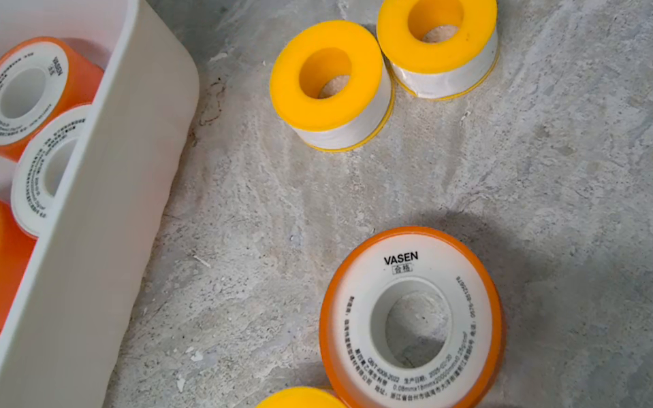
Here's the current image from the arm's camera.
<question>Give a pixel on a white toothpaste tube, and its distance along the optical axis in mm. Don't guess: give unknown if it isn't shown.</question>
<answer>unknown</answer>
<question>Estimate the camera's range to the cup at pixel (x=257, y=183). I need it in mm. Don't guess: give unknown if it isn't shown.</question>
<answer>unknown</answer>
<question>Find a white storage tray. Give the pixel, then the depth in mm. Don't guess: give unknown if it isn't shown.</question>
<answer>(x=154, y=130), 239 millimetres</answer>
